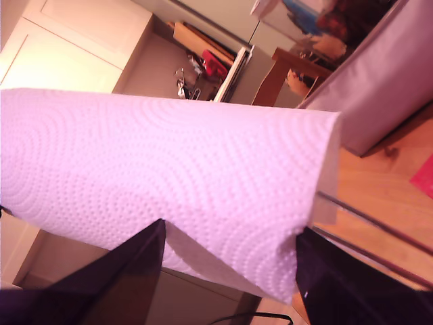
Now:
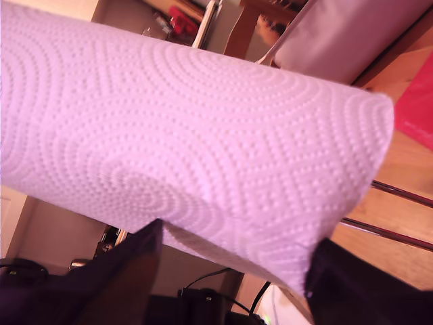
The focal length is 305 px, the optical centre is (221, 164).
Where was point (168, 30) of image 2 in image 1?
[200, 71]
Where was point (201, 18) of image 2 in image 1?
[231, 63]
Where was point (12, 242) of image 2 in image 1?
[25, 260]
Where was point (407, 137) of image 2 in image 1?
out of view
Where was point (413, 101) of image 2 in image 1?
out of view
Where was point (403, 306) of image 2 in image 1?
on the gripper
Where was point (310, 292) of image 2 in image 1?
on the gripper
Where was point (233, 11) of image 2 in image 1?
[262, 59]
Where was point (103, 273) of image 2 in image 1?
on the gripper
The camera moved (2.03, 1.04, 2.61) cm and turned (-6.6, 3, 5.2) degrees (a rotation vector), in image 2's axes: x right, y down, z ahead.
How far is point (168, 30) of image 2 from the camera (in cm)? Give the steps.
Same point in image 1: (200, 71)
Lens distortion: small
With the camera's turn undone = (200, 71) rotated by (6.6, -3, -5.2) degrees = (172, 34)
Disparity in x = 172 − 168 = 4 px, too small to triangulate
Depth by eye ≈ 229.4 cm
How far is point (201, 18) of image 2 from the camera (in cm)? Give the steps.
Same point in image 1: (231, 63)
Lens distortion: small
With the camera's turn undone = (231, 63) rotated by (6.6, -3, -5.2) degrees = (204, 22)
Disparity in y = 22 − 18 = 4 px, too small to triangulate
Depth by eye ≈ 214.1 cm
